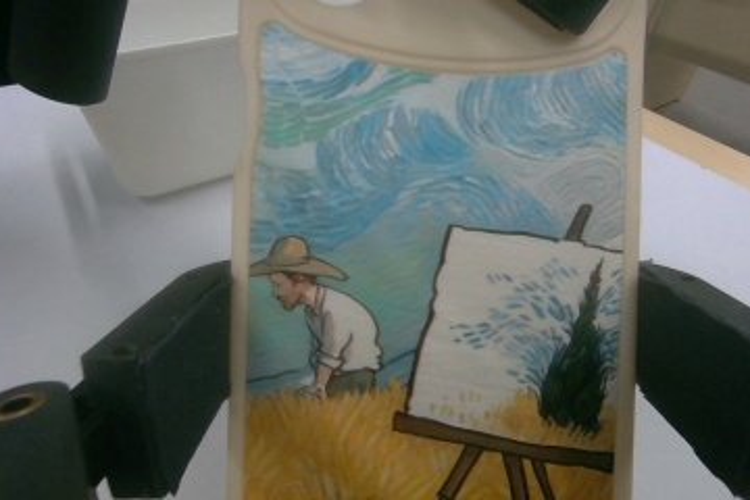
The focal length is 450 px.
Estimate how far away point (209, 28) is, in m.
0.324
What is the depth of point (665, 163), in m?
0.346
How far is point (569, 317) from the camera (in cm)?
7.7
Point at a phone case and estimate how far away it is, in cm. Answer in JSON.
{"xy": [438, 171], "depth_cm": 7.7}
